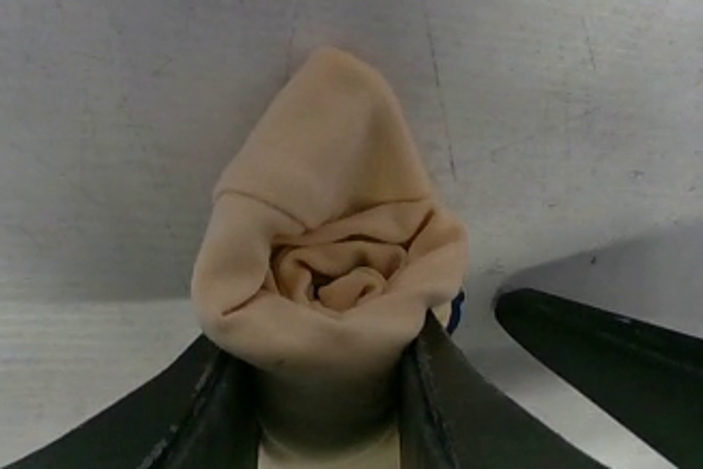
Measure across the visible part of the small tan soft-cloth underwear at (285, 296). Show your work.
Physical size ≈ 3.5 cm
Endpoints: (195, 278), (422, 324)
Apparent size = √((422 - 195)² + (324 - 278)²) = 232 px
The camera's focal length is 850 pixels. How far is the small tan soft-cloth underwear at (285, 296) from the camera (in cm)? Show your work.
Distance = focal length · physical size / apparent size = 850 · 3.5 / 232 = 12.8 cm
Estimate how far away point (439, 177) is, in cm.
15.2
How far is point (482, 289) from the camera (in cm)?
17.9
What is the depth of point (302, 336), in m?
0.123
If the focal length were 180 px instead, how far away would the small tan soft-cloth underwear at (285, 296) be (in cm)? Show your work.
Distance = focal length · physical size / apparent size = 180 · 3.5 / 232 = 2.7 cm
